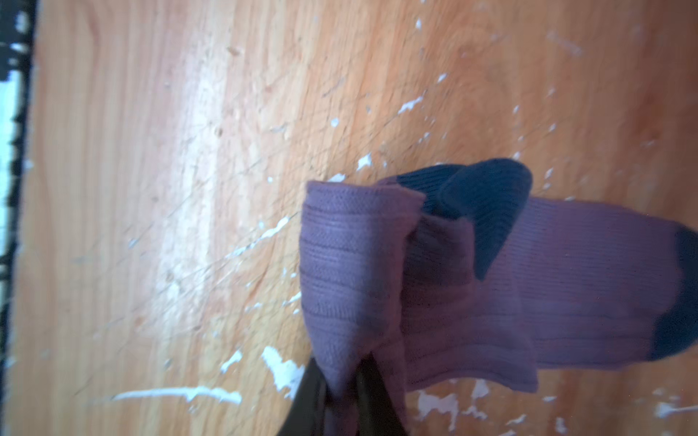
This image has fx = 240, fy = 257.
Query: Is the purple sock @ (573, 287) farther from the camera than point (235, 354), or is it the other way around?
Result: purple sock @ (573, 287)
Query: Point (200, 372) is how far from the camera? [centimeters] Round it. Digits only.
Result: 11
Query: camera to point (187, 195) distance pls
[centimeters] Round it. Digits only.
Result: 10
